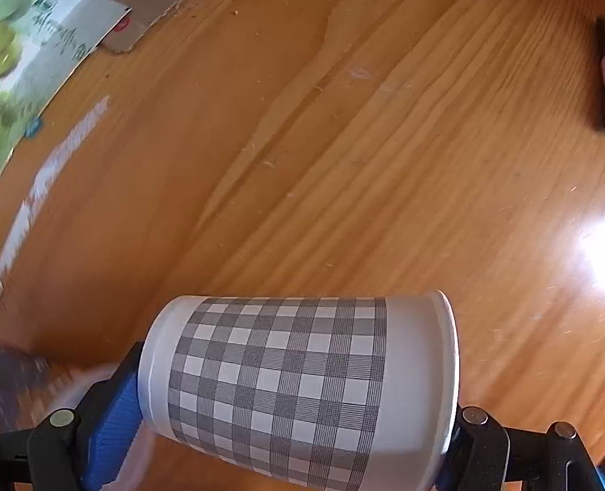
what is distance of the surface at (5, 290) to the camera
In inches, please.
6.5 in
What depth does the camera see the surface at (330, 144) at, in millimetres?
155 mm
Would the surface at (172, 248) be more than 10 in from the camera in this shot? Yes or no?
No
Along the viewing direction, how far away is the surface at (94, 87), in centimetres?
16.0 cm
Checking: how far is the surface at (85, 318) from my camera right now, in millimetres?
162 mm
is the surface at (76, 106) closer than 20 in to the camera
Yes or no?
Yes
